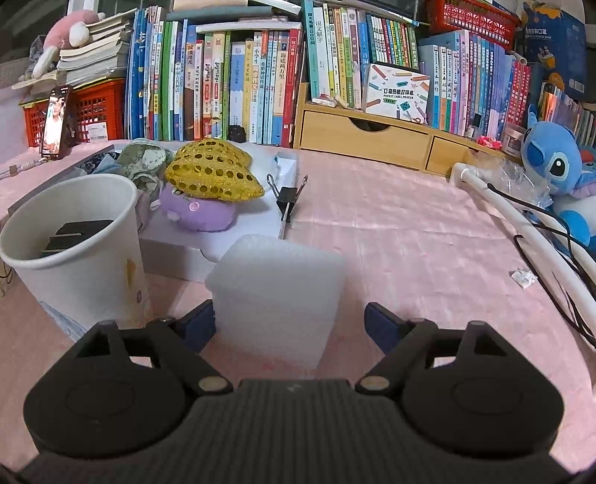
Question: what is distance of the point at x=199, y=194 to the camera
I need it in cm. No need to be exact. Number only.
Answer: 21

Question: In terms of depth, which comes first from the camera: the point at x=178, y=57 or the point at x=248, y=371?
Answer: point at x=248, y=371

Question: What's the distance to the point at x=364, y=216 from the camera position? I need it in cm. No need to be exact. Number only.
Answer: 30

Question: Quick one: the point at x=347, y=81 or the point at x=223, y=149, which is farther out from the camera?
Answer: point at x=347, y=81

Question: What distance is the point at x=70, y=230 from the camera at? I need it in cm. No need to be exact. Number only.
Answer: 11

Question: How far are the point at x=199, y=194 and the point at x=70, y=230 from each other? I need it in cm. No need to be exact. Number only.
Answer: 11

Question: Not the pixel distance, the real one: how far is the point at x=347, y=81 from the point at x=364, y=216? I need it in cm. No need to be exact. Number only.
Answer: 33

